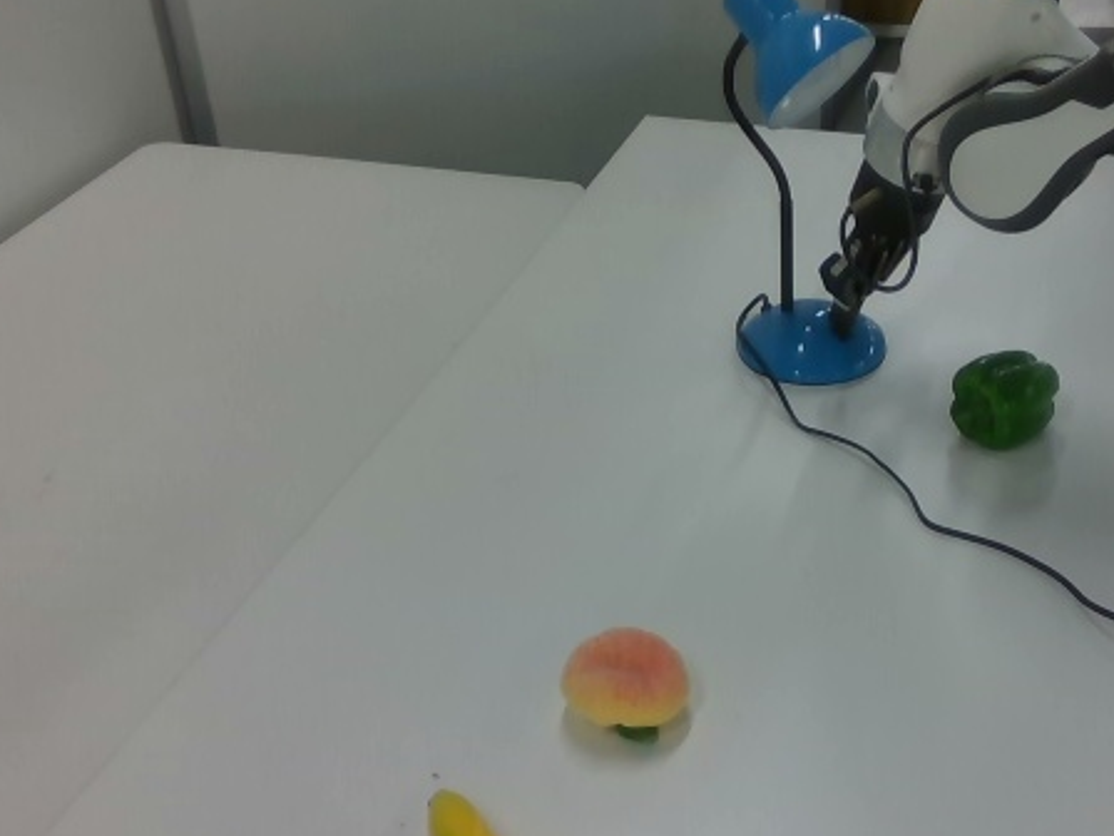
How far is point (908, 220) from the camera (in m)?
1.25
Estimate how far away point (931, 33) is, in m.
1.13
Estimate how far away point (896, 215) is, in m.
1.25
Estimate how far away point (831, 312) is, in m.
1.37
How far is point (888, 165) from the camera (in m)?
1.21
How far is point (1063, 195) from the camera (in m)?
1.07
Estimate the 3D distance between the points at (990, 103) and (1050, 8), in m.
0.10
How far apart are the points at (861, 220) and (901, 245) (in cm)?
6.2
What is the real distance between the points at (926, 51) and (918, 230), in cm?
16.7
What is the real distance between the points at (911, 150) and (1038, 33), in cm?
13.1
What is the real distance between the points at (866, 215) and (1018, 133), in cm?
22.2
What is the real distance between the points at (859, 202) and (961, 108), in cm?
13.0
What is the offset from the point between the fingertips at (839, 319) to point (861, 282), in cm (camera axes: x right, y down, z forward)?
1.2, -2.4, -6.1
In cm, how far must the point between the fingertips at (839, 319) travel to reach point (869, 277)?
7.7
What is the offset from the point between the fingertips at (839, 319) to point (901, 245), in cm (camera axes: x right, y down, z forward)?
4.4, -5.4, -7.6
